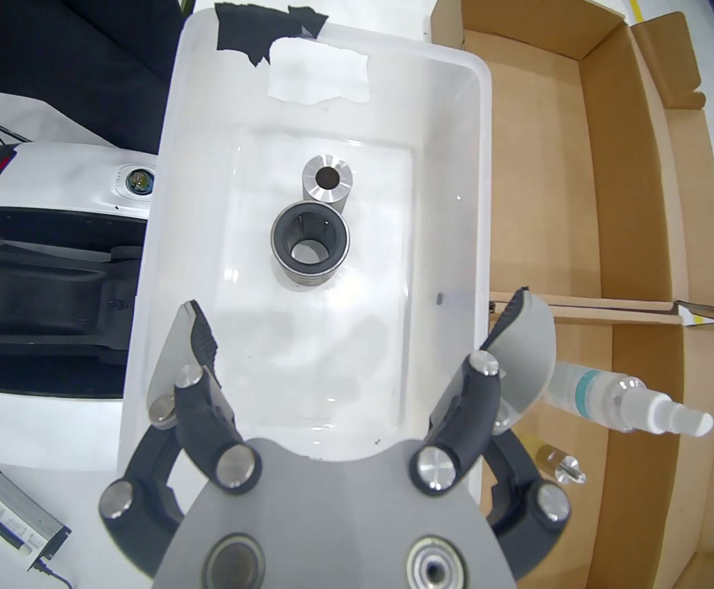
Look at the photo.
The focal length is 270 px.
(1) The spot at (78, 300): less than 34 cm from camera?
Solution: No.
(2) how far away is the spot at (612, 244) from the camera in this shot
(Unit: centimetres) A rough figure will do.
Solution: 27 cm.
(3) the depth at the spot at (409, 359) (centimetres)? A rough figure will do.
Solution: 25 cm from the camera.
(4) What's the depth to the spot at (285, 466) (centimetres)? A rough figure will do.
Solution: Maybe 6 cm.
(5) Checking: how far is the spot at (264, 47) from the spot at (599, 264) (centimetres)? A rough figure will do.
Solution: Approximately 38 cm.
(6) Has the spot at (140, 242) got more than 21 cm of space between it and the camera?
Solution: Yes.
